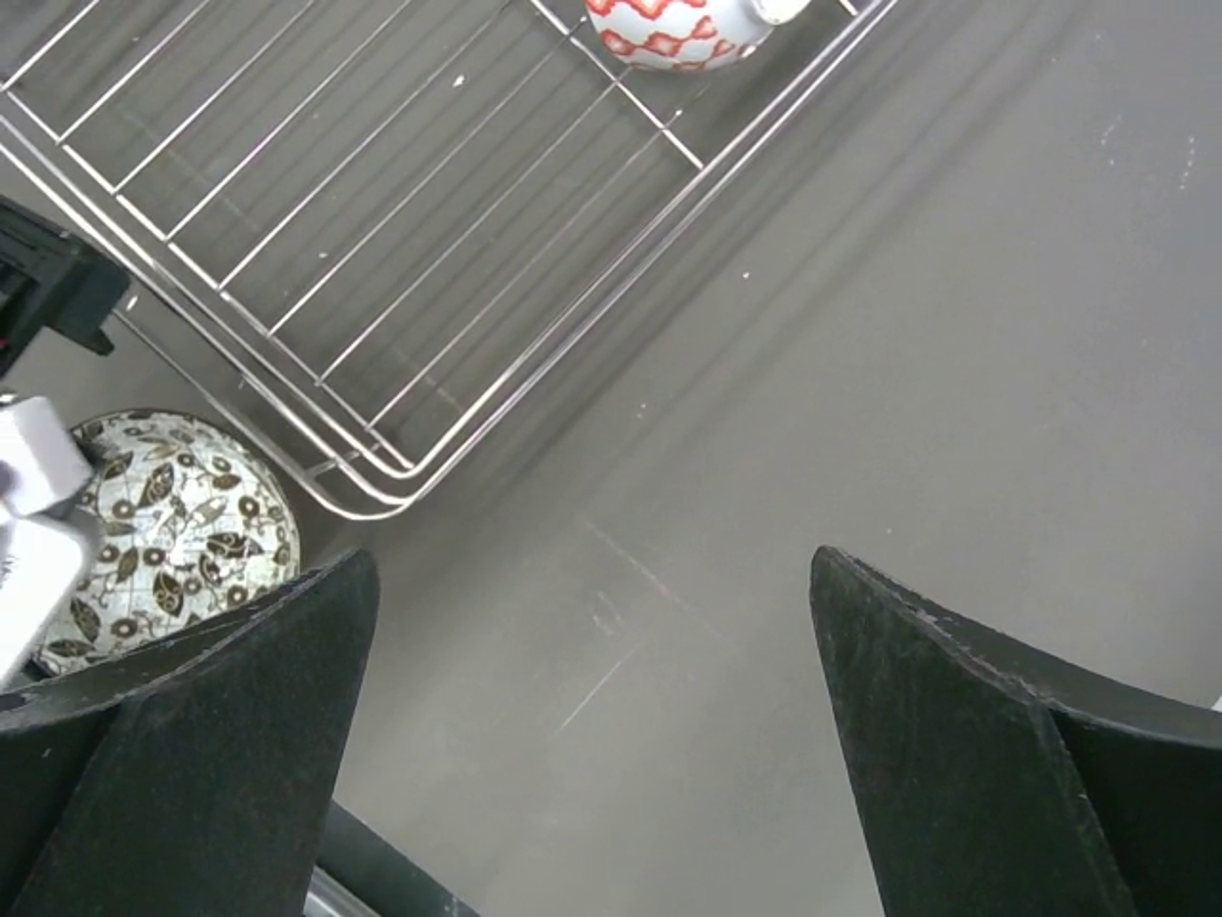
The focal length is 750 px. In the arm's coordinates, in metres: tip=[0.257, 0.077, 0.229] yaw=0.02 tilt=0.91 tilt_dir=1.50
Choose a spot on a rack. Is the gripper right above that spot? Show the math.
Rack: pixel (384, 205)
Spot straight below the gripper: (543, 520)
Error right in the picture ~ -0.077 m
Error up in the picture ~ 0.150 m
Picture right, in the arm's axes = (cos(yaw), sin(yaw)) = (cos(0.02), sin(0.02)) = (1.000, 0.020)
Picture up, in the arm's axes = (-sin(yaw), cos(yaw)) = (-0.020, 1.000)
Move = error right * picture right + error up * picture up = -0.077 * (1.000, 0.020) + 0.150 * (-0.020, 1.000) = (-0.080, 0.148) m
Goal = tip + move = (0.257, 0.077) + (-0.080, 0.148) = (0.177, 0.225) m
Distance to move = sqrt((-0.080)**2 + 0.148**2) = 0.168 m
Lined up (within 0.02 m)? 0.168 >= 0.02, so no
